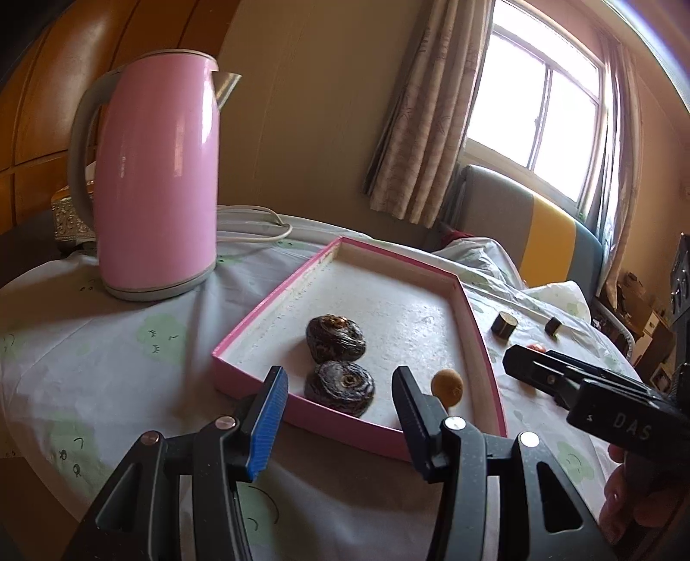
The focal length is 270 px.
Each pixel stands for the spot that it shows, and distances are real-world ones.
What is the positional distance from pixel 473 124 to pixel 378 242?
1.297 metres

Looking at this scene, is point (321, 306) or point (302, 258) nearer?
point (321, 306)

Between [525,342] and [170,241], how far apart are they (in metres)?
0.470

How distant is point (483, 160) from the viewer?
3.795ft

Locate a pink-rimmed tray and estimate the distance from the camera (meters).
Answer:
(263,311), 0.198 meters

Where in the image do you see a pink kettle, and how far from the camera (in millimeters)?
[155,186], 167 millimeters

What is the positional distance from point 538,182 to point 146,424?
6.171 feet

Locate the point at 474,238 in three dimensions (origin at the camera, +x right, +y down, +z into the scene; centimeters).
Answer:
(49.5, -23.0, 86.2)

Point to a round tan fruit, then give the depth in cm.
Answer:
[447,387], 17.2 cm

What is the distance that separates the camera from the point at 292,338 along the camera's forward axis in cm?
21.2

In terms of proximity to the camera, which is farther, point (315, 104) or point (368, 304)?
point (315, 104)

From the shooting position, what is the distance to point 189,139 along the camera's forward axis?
6.67 inches

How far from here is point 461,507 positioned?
0.137ft

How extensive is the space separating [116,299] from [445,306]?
389 millimetres

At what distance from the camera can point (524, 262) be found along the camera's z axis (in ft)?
3.507

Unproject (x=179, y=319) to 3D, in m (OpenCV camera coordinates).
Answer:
(-0.138, 0.016, 0.200)

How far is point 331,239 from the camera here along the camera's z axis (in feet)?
1.396

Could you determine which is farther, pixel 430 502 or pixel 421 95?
pixel 421 95

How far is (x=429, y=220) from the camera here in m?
1.106

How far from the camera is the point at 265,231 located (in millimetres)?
408
